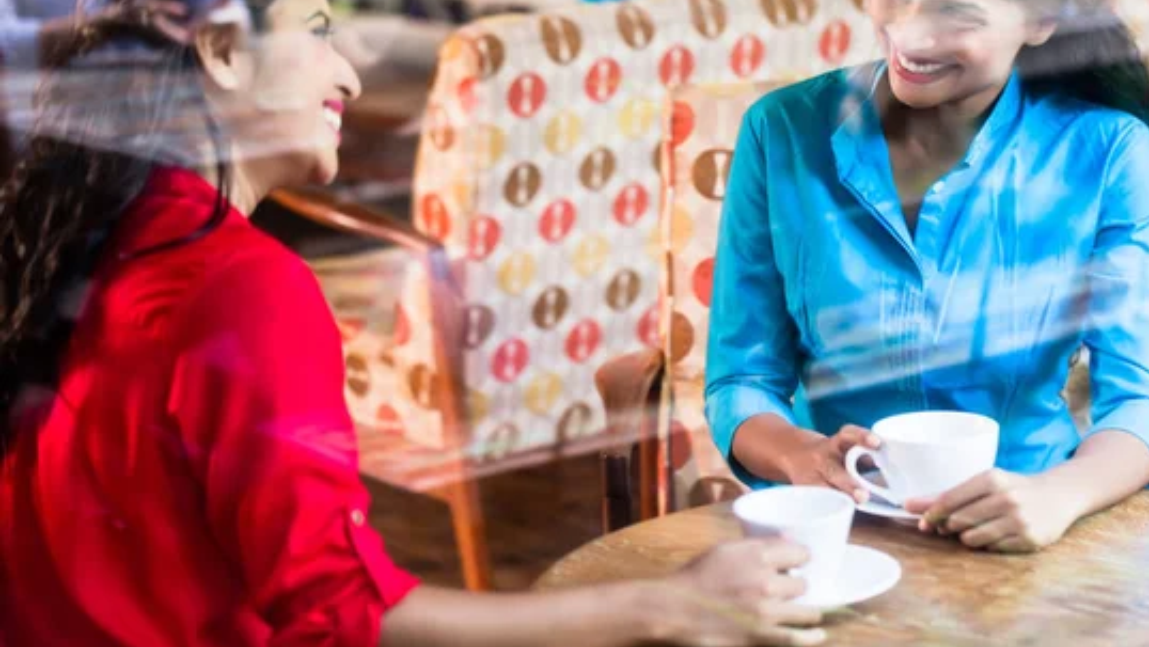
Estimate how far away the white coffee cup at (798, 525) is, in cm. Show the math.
Edges: (733, 511), (854, 511)
True span ≈ 9.6 cm
Span in pixels = 854 - 733 = 121 px
Focal length ≈ 2610 px
Distance = focal length · true span / span in pixels = 2610 · 9.6 / 121 = 207.1 cm
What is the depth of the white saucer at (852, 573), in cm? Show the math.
Edges: (799, 601), (900, 563)
True span ≈ 8.6 cm
Span in pixels = √((900 - 799)² + (601 - 563)²) = 108 px
Distance = focal length · true span / span in pixels = 2610 · 8.6 / 108 = 207.8 cm
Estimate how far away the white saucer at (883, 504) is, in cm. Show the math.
Edges: (858, 503), (918, 518)
True span ≈ 5.3 cm
Span in pixels = √((918 - 858)² + (518 - 503)²) = 62 px
Distance = focal length · true span / span in pixels = 2610 · 5.3 / 62 = 223.1 cm
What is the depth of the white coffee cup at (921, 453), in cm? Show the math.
Edges: (845, 468), (999, 426)
True span ≈ 13.3 cm
Span in pixels = √((999 - 845)² + (468 - 426)²) = 160 px
Distance = focal length · true span / span in pixels = 2610 · 13.3 / 160 = 217.0 cm
